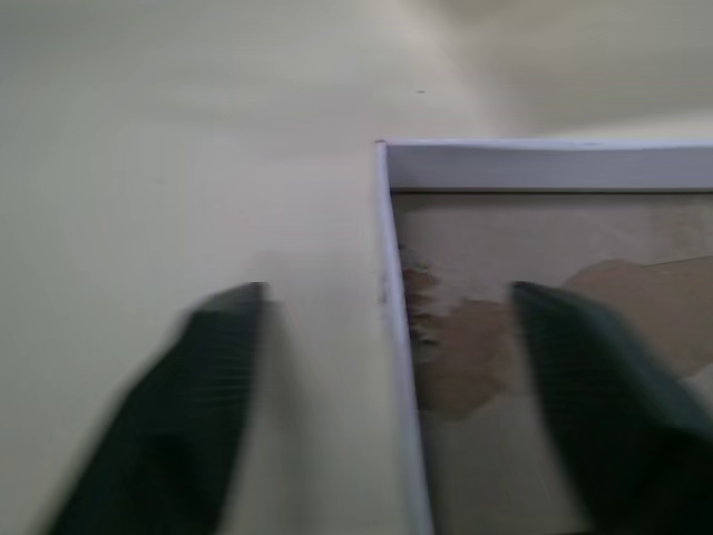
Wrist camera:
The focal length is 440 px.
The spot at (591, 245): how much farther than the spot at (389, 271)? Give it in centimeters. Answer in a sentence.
Relative to the camera, the spot at (591, 245) is deeper than the spot at (389, 271) by 2.0cm.
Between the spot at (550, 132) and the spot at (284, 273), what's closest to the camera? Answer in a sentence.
Between the spot at (550, 132) and the spot at (284, 273), the one that comes first in depth is the spot at (284, 273).
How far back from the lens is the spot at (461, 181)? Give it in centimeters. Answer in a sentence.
Seen from the camera, the spot at (461, 181) lies at a depth of 12.3cm.
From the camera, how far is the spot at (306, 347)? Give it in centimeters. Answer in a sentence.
The distance from the camera to the spot at (306, 347) is 10.4cm.
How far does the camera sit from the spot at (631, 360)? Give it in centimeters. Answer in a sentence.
The spot at (631, 360) has a depth from the camera of 6.5cm.
